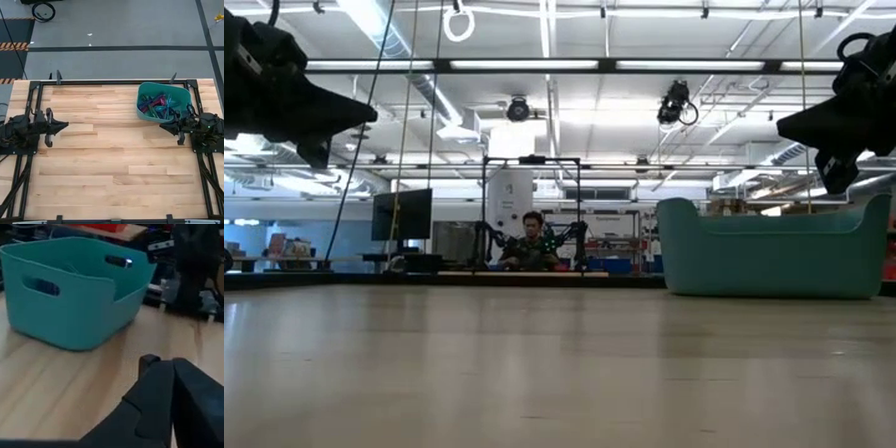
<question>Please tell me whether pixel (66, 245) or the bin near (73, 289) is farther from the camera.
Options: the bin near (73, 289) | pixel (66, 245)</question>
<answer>pixel (66, 245)</answer>
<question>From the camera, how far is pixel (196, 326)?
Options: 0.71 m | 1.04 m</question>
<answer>0.71 m</answer>
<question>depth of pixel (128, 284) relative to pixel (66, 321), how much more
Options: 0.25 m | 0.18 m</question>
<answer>0.18 m</answer>
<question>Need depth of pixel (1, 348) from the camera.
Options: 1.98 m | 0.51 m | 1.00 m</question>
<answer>0.51 m</answer>
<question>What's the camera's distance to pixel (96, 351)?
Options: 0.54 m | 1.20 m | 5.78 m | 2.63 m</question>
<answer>0.54 m</answer>
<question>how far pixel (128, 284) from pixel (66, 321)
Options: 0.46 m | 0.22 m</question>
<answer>0.22 m</answer>
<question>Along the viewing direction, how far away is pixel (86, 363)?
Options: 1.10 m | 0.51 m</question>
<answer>0.51 m</answer>
